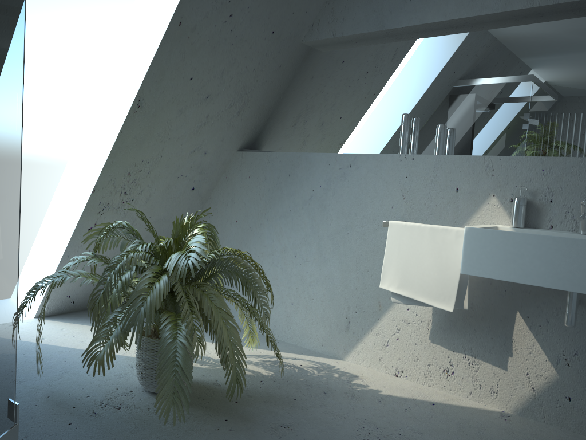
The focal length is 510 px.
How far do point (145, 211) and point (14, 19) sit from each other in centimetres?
237

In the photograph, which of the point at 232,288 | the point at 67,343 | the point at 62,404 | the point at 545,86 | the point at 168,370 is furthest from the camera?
the point at 232,288

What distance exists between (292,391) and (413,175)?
50.6 inches

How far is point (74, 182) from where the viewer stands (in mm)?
3108

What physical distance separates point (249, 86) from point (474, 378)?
6.93 feet

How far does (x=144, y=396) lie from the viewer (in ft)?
7.72

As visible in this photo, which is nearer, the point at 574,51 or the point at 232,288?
the point at 574,51

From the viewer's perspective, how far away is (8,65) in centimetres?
108

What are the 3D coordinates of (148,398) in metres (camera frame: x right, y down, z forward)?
(-0.67, 0.82, 2.34)

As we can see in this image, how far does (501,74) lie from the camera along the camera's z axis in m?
2.56

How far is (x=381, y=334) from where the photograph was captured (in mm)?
2865

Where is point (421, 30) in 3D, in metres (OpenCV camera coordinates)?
(0.71, -1.04, 2.79)

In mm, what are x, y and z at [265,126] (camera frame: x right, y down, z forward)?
(-194, -653, 3539)

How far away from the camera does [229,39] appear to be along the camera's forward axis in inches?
111

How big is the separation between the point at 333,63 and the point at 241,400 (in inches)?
80.8

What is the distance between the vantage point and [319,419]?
2.24 meters

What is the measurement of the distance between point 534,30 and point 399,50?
71 centimetres

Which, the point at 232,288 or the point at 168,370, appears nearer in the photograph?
the point at 168,370

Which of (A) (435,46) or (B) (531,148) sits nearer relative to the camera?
(B) (531,148)

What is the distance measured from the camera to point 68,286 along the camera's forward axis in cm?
345

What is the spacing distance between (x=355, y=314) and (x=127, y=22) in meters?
2.06

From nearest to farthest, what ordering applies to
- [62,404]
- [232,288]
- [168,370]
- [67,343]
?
[168,370] → [62,404] → [67,343] → [232,288]

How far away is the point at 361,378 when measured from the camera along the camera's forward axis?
2.76 metres
